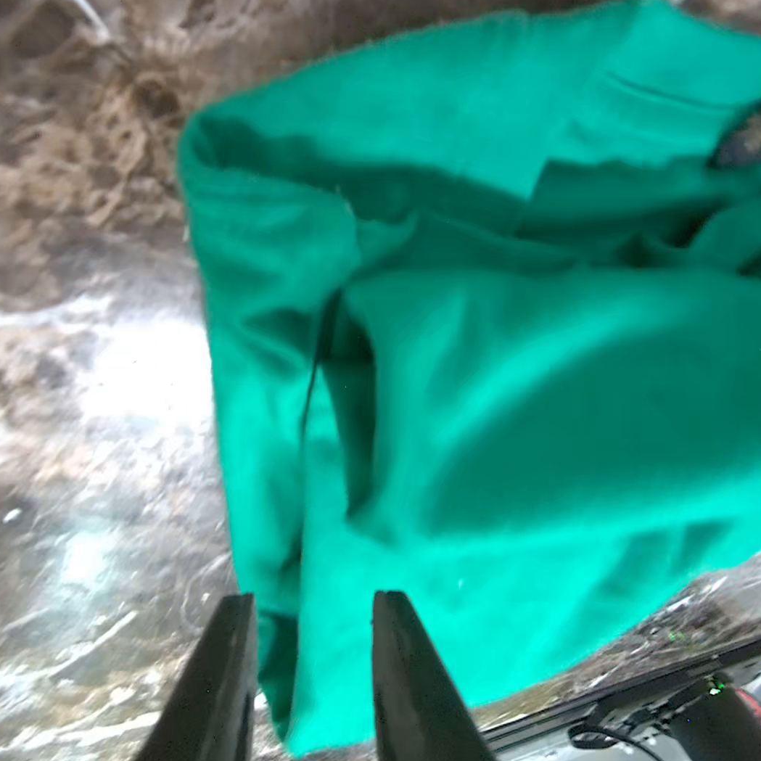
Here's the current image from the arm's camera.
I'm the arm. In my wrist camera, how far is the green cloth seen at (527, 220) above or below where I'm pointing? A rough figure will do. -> up: 2 in
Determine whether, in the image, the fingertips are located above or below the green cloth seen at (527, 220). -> below
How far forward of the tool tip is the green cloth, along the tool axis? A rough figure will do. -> 2 in
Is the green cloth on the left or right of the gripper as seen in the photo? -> right
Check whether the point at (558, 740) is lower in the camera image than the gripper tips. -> yes
